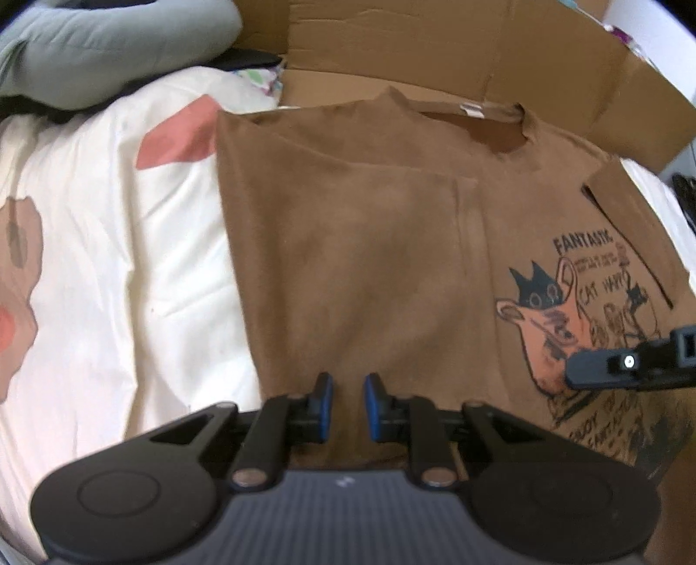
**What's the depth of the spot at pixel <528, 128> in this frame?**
The camera is separated from the spot at pixel <528, 128> by 29.9 cm.

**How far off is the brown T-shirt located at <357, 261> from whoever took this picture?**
The camera is separated from the brown T-shirt located at <357, 261> by 17.9 cm.

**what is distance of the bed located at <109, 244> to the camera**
The distance between the lens and the bed located at <109, 244> is 14.4 cm.

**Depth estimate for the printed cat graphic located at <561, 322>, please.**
The camera depth at the printed cat graphic located at <561, 322> is 18.8 cm.

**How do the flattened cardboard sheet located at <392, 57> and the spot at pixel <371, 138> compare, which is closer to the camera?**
Comparing how far the flattened cardboard sheet located at <392, 57> and the spot at pixel <371, 138> are from the camera, the nearer is the spot at pixel <371, 138>.

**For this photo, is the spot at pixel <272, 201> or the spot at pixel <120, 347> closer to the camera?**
Out of the spot at pixel <272, 201> and the spot at pixel <120, 347>, closest to the camera is the spot at pixel <120, 347>.

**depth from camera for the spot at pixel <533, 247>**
Seen from the camera, the spot at pixel <533, 247> lies at a depth of 21.4 cm.

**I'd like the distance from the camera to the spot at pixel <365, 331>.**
The spot at pixel <365, 331> appears at a camera distance of 16.4 cm.

